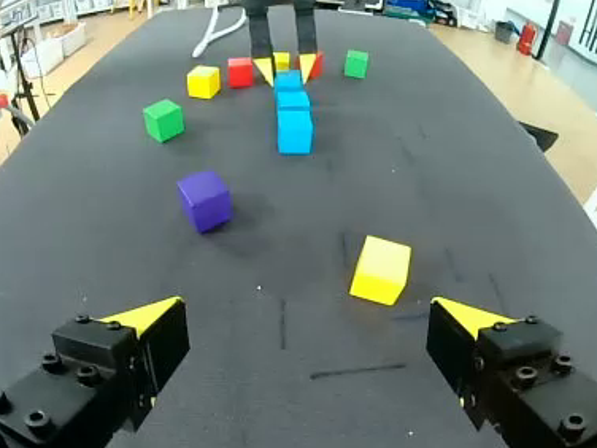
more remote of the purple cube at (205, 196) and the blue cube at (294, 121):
The blue cube
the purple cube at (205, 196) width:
31mm
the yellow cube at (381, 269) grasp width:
31mm
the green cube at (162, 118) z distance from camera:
297mm
